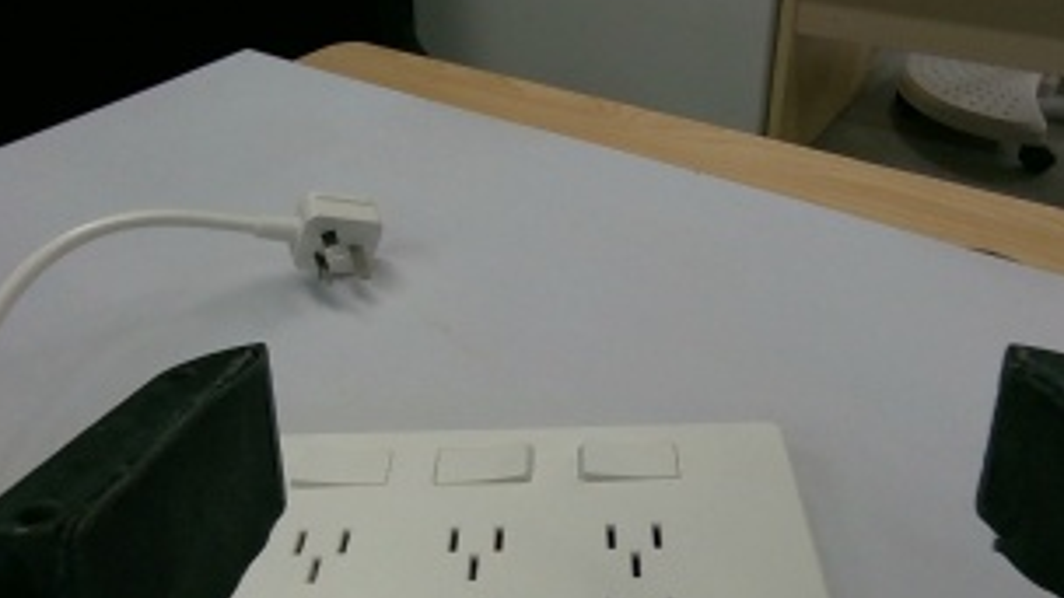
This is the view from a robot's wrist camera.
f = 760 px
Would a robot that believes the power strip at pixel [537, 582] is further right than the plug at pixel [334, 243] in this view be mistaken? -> no
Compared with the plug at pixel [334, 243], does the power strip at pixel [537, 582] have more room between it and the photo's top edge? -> yes
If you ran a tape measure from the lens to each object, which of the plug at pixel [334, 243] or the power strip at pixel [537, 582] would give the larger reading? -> the plug
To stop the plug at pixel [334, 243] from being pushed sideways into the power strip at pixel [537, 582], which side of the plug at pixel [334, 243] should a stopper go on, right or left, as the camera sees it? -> right
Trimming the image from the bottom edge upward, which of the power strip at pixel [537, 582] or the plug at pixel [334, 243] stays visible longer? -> the plug
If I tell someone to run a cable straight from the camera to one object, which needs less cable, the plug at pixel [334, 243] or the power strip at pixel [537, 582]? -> the power strip
